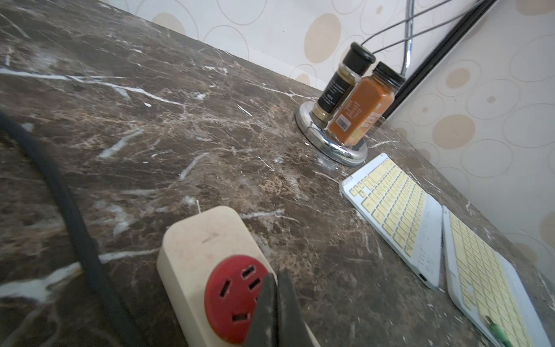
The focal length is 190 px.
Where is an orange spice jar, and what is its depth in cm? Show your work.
Pixel: (368, 101)
Opposite edges: (350, 94), (379, 117)
Apparent size = √((379 - 350)² + (117 - 94)²) = 37 px
Real size ≈ 5.1 cm
Depth = focal length · real size / apparent size = 190 · 5.1 / 37 = 26.2 cm
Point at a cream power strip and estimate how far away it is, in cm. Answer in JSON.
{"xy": [211, 236], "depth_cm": 10.7}
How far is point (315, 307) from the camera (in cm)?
14.2
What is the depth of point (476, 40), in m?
0.590
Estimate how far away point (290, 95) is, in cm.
40.5
